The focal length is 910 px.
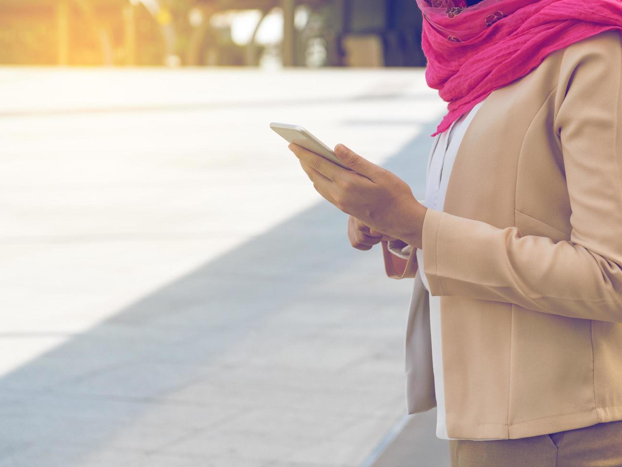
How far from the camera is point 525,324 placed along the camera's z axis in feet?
3.99

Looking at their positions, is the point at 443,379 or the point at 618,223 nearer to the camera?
the point at 618,223

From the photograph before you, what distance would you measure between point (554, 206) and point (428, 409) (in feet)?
1.39

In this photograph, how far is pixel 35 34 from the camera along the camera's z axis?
111ft

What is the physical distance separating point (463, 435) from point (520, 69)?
20.0 inches

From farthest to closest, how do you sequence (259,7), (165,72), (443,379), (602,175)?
(259,7) > (165,72) > (443,379) > (602,175)

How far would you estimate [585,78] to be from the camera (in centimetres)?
109

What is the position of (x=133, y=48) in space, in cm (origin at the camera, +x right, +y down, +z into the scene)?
(-599, -621, 3081)

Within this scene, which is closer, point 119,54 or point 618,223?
point 618,223

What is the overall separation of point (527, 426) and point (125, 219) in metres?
6.16

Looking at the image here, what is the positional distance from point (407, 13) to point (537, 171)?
25.2 metres

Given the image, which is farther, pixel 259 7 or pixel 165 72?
pixel 259 7

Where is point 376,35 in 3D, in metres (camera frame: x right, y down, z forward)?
(1.84, -5.55, 25.53)

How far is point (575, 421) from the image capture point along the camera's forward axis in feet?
4.00

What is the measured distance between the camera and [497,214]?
120cm

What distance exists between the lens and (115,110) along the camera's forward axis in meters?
10.9

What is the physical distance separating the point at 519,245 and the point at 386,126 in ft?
27.9

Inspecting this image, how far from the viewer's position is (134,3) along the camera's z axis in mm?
30466

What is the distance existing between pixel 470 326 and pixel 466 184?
20 centimetres

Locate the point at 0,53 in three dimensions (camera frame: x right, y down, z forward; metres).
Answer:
(-11.31, -6.55, 33.45)

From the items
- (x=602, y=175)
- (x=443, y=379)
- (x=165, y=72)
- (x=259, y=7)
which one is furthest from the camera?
(x=259, y=7)

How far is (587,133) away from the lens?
3.56 feet

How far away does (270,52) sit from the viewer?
3163 cm
